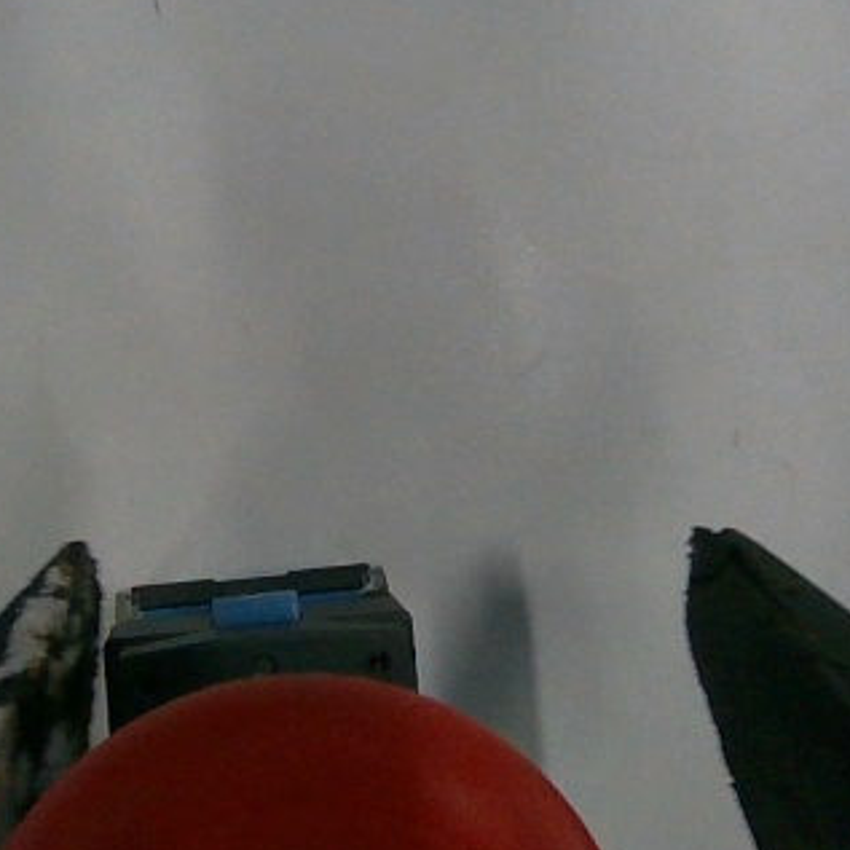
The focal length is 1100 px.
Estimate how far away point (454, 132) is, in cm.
13.1
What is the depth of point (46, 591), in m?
0.09
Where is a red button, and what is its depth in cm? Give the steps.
Position in the image: (298, 827)
Edges: (33, 813), (575, 813)
Apparent size = 575 - 33 = 542 px
Real size ≈ 3.3 cm
Distance from the camera = focal length × real size / apparent size = 1100 × 3.3 / 542 = 6.7 cm
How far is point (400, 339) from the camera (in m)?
0.12
